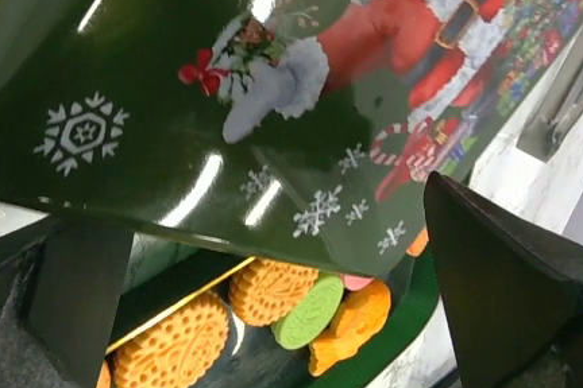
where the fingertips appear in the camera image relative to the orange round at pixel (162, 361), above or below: above
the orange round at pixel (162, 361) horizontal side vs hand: left
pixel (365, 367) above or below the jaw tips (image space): below
